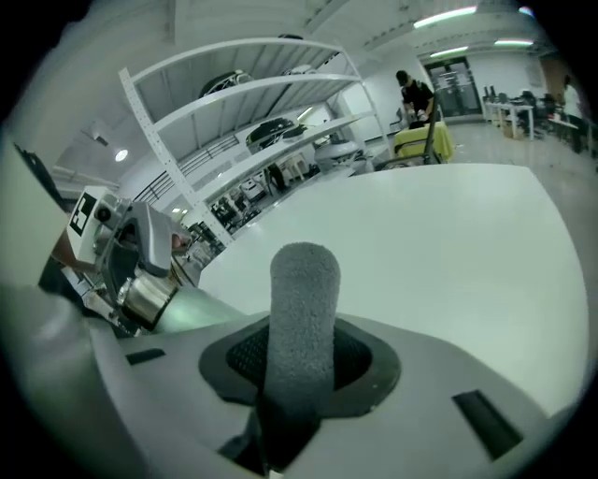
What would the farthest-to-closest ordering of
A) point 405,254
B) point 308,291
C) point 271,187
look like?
point 271,187
point 405,254
point 308,291

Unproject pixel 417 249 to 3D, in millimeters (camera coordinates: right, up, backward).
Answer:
(132, -9, -136)

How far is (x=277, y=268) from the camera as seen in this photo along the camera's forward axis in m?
0.084

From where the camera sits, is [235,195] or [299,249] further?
[235,195]

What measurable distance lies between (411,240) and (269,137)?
105.5cm

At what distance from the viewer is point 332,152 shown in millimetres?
1128

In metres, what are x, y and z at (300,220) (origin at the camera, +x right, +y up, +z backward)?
(-0.004, 0.058, -0.380)

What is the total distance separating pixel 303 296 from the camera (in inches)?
2.79

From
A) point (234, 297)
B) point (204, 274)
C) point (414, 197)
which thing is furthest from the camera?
point (204, 274)

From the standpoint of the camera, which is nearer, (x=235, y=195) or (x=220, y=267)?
(x=220, y=267)

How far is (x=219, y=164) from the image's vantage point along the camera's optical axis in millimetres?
5190

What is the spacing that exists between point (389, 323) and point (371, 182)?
1.085 ft

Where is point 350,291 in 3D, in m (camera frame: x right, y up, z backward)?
(0.054, -0.055, -0.147)

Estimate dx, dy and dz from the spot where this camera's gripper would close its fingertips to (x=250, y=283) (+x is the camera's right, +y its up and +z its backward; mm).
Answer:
(-94, -31, -159)

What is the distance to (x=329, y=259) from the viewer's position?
0.267ft

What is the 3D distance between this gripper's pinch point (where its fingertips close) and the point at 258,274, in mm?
192

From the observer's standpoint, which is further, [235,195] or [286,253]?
[235,195]

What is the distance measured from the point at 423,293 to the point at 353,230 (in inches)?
5.66

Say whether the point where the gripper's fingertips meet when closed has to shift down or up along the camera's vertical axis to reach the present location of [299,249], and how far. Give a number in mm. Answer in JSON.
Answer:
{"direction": "up", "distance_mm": 49}

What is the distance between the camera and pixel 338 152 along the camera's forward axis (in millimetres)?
1108

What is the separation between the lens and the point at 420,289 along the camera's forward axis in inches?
4.14

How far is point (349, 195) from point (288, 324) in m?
0.342

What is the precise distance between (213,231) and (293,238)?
0.500 metres

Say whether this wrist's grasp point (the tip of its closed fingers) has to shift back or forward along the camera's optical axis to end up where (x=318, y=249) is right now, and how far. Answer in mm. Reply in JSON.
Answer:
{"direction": "back", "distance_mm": 24}

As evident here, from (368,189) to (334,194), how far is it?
10.8 centimetres

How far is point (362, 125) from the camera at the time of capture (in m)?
3.872

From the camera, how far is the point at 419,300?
99 millimetres
